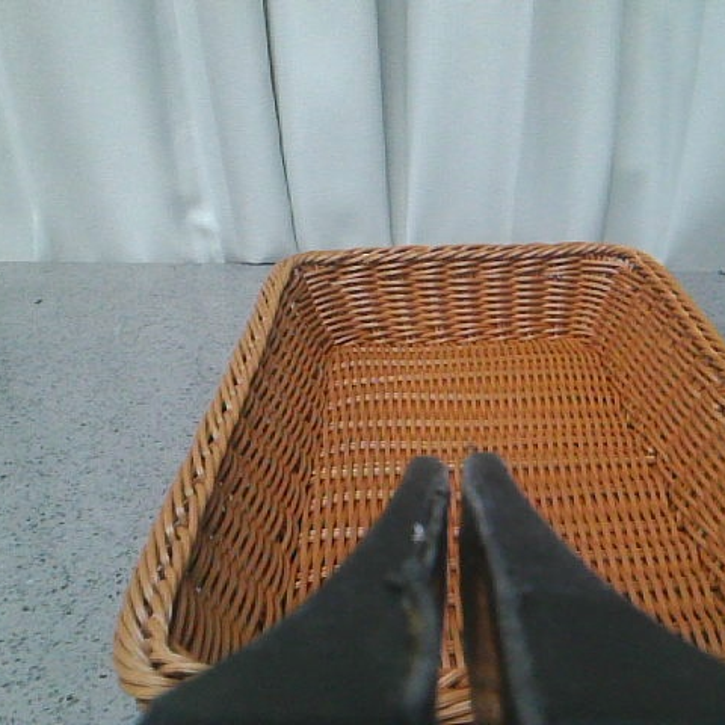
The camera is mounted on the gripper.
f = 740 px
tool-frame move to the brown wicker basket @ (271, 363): left by 8.9 cm, down by 7.6 cm, forward by 25.4 cm
